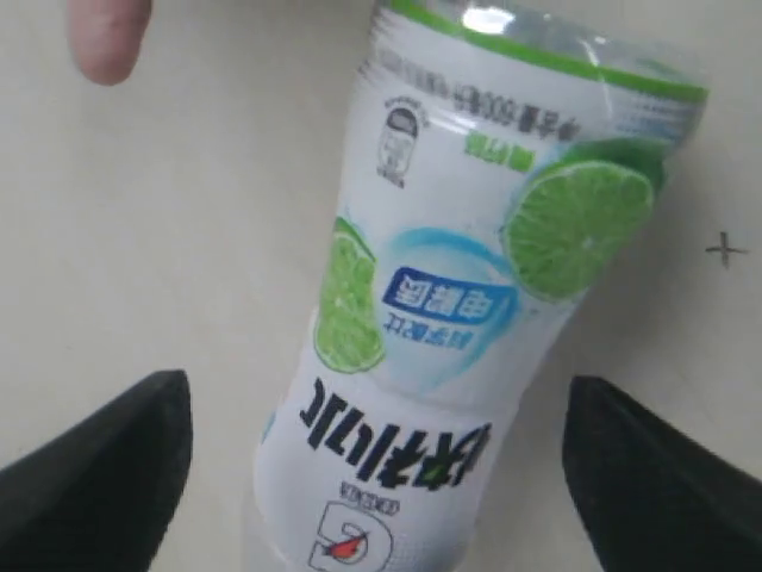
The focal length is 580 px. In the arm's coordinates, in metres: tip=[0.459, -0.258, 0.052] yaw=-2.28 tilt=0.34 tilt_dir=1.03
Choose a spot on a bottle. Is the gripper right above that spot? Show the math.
Bottle: pixel (453, 299)
Where the gripper would land: (403, 384)
Error right in the picture ≈ 0.010 m
Error up in the picture ≈ 0.023 m
Picture right, in the arm's axes = (cos(yaw), sin(yaw)) = (cos(-2.28), sin(-2.28)) = (-0.651, -0.759)
Picture up, in the arm's axes = (-sin(yaw), cos(yaw)) = (0.759, -0.651)
Move = error right × picture right + error up × picture up = 0.010 × (-0.651, -0.759) + 0.023 × (0.759, -0.651) = (0.011, -0.023) m
Goal = tip + move = (0.459, -0.258) + (0.011, -0.023) = (0.470, -0.281) m
Length of the move = √(0.011² + (-0.023)²) = 0.025 m
Lined up (within 0.02 m)? 0.025 ≥ 0.02, so no
